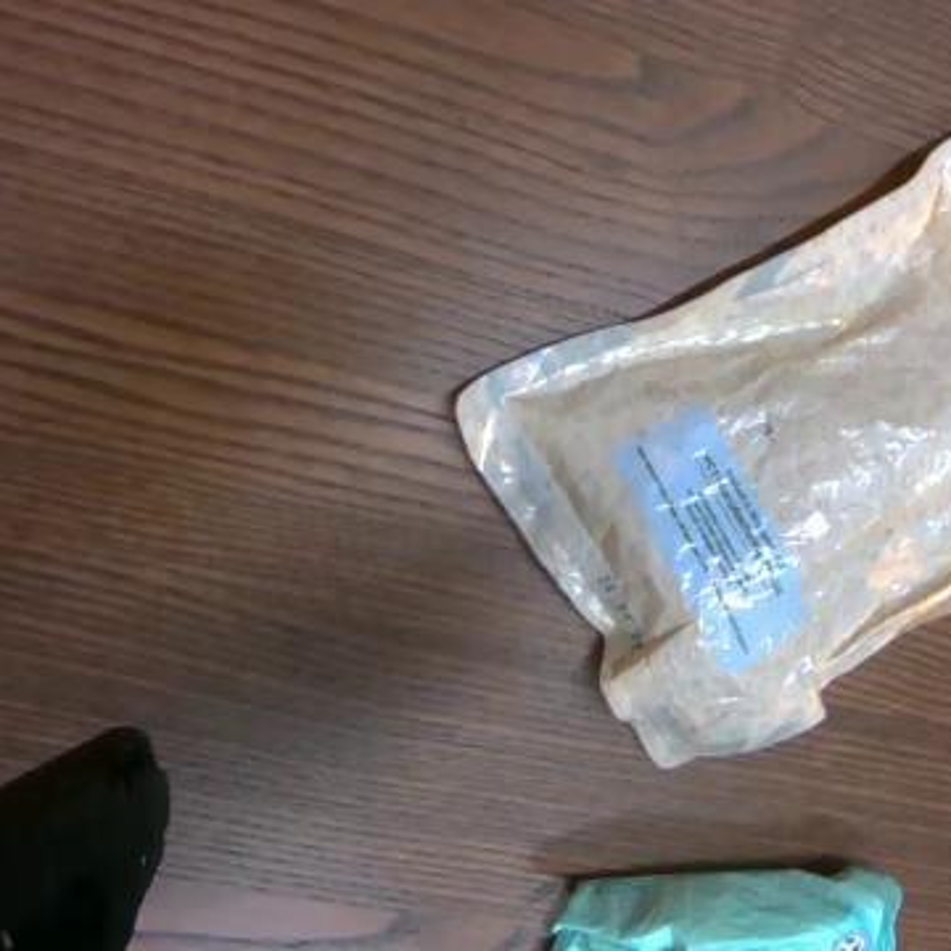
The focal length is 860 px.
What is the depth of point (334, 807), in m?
0.27
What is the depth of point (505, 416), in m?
0.26
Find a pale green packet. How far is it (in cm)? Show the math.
Location: (791, 910)
Opposite edges: (566, 910), (896, 910)
Size in the image = 896 − 566 = 330 px
Physical size ≈ 11.1 cm
Depth = focal length × physical size ÷ size in the image = 860 × 11.1 ÷ 330 = 28.9 cm
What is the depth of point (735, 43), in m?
0.28
